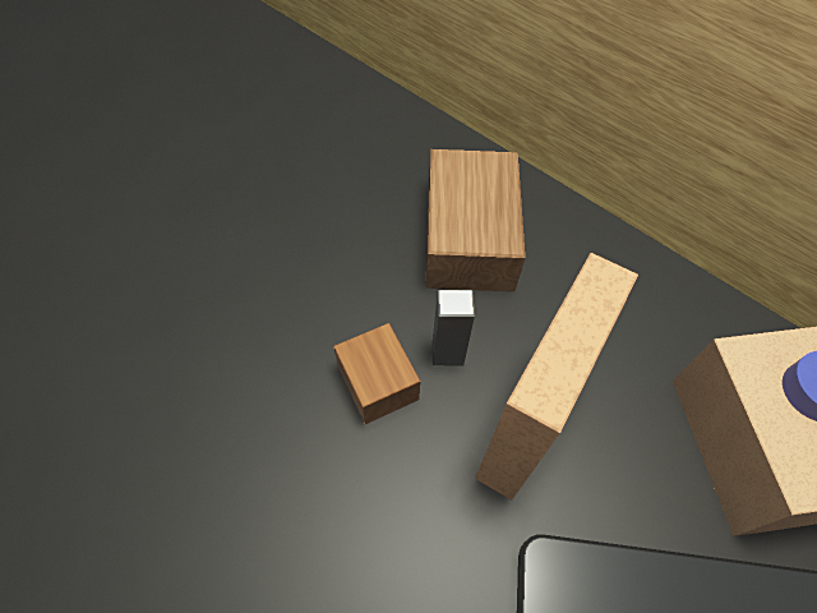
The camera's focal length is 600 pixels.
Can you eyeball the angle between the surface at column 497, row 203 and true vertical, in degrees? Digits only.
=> 90
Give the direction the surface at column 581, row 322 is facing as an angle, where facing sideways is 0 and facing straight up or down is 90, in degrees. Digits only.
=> 90
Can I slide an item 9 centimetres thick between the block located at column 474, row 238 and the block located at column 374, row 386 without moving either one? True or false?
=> False
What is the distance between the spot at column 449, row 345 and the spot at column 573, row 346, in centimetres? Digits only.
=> 9
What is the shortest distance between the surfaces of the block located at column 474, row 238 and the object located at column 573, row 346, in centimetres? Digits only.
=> 4
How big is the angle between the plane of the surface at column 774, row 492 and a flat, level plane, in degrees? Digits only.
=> 89
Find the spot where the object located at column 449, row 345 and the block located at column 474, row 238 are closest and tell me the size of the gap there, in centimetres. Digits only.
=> 3
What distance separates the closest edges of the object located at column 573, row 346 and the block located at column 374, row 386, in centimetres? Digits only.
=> 4
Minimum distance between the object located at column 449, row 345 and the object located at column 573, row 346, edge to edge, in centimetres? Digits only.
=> 3
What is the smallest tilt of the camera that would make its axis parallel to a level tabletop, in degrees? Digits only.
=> 59
